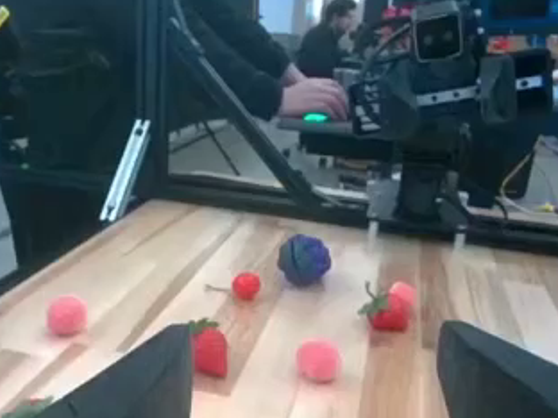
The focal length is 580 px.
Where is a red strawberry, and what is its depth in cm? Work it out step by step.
Location: (210, 342)
Edge pixels: (207, 320), (212, 373)
Apparent size = √((212 - 207)² + (373 - 320)²) = 53 px
Physical size ≈ 3.9 cm
Distance = focal length × physical size / apparent size = 580 × 3.9 / 53 = 42.7 cm
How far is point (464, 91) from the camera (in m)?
0.551
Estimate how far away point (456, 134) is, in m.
0.680
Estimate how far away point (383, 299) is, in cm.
50.5
